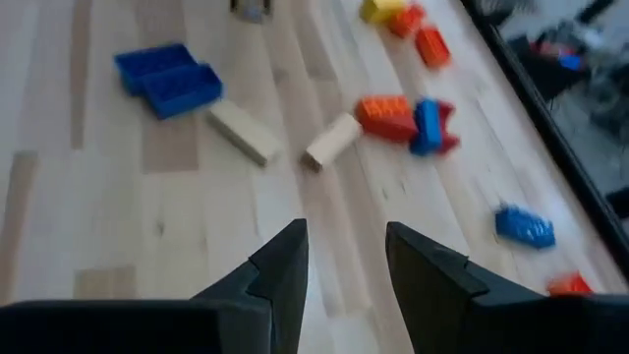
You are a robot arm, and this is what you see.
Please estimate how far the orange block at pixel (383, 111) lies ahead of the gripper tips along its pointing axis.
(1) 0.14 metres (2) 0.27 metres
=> 2
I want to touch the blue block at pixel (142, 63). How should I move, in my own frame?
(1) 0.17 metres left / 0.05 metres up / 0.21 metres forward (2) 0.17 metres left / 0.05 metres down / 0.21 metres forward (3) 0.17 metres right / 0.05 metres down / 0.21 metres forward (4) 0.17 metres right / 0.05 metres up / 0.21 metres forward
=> 1
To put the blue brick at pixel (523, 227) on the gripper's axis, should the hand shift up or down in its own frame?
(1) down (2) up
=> 1
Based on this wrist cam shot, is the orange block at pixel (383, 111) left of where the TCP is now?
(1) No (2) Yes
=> 1
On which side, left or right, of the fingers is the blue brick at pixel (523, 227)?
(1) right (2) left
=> 1
